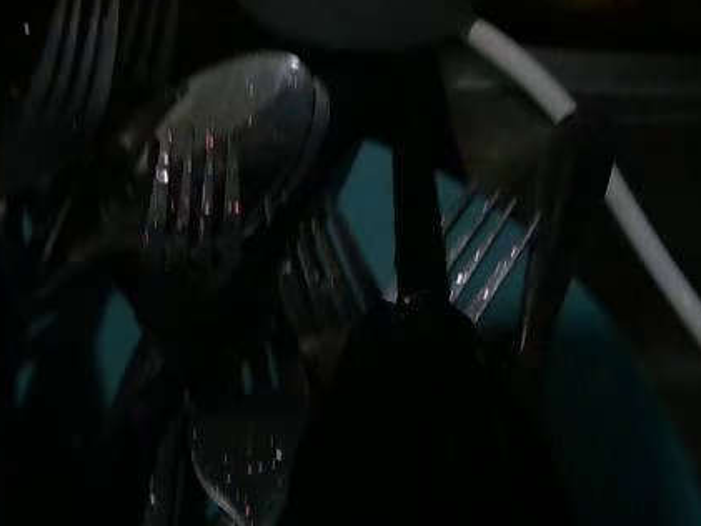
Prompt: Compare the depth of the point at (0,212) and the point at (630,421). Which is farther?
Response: the point at (630,421)

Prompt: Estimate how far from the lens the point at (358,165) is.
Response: about 0.161 m

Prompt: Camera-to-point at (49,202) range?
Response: about 0.120 m

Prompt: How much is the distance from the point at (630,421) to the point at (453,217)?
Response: about 0.059 m

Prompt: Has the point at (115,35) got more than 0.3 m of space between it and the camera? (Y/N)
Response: N

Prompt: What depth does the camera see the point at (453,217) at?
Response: about 0.128 m

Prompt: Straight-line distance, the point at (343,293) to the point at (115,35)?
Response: about 0.114 m

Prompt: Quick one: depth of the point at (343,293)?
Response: about 0.119 m

